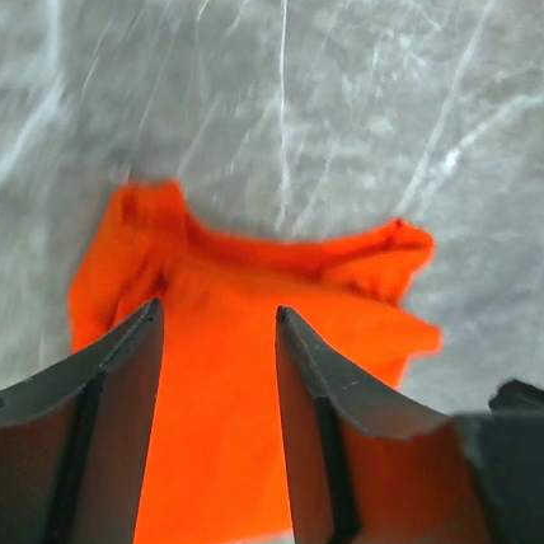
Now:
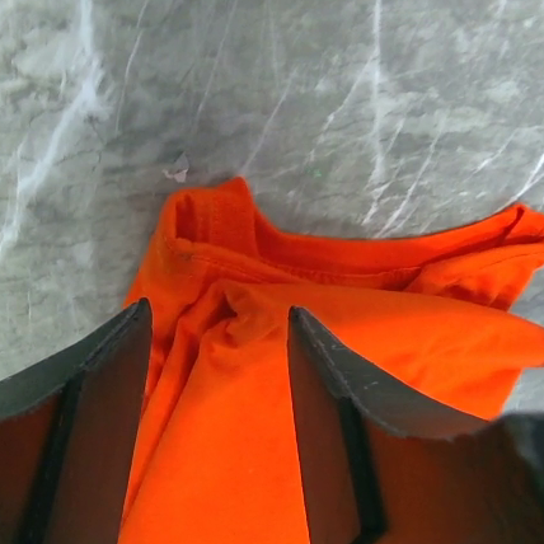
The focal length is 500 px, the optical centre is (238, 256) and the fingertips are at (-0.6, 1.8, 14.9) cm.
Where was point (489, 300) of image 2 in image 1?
[380, 298]
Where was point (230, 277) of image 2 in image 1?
[167, 267]
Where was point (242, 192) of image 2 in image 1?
[176, 194]
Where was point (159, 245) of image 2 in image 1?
[107, 236]
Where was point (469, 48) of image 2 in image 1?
[352, 91]
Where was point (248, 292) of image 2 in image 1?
[184, 281]
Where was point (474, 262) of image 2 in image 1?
[366, 265]
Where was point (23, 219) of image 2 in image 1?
out of view
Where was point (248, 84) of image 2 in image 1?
[180, 106]
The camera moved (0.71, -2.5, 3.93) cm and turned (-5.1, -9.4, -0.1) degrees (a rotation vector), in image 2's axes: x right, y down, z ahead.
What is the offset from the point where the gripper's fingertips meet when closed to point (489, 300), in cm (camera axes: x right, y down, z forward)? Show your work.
Same point in image 1: (380, 298)
Lens distortion: small
Without the rotation = (380, 298) rotated by (5.1, 9.4, 0.1) degrees = (473, 255)
Disparity in y = 255 - 300 = -45 px
Pixels from centre = 255 - 256 = -1 px
Depth = (focal length * move down - pixels from centre * move ahead) / disparity = (500 * (-2.5) - (-1) * 3.93) / (-45) = (-1250 - (-3.93)) / (-45) = -1246.07 / (-45) = 27.7 cm
Right of the camera: about 14.0 cm
Down from the camera: about 2.5 cm
From the fingertips = (right, down, depth) - fingertips = (14.0, 2.5, 27.7) - (-0.6, 1.8, 14.9) = (14.6, 0.7, 12.8) cm
Would the fingertips close on that exact spot? no
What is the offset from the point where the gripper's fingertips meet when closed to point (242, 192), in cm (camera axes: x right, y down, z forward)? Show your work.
Same point in image 1: (176, 194)
Lens distortion: small
Without the rotation = (176, 194) rotated by (5.1, 9.4, 0.1) degrees = (258, 149)
Disparity in y = 149 - 192 = -43 px
Pixels from centre = 149 - 256 = -107 px
Depth = (focal length * move down - pixels from centre * move ahead) / disparity = (500 * (-2.5) - (-107) * 3.93) / (-43) = (-1250 - (-420.51)) / (-43) = -829.49 / (-43) = 19.3 cm
Right of the camera = (x - centre x) * depth / focal length = (242 - 238) * 19.3 / 500 = 0.2 cm
Down from the camera = (y - centre y) * depth / focal length = (192 - 256) * 19.3 / 500 = -2.5 cm
From the fingertips = (right, down, depth) - fingertips = (0.2, -2.5, 19.3) - (-0.6, 1.8, 14.9) = (0.8, -4.3, 4.4) cm
Would the fingertips close on that exact spot? no
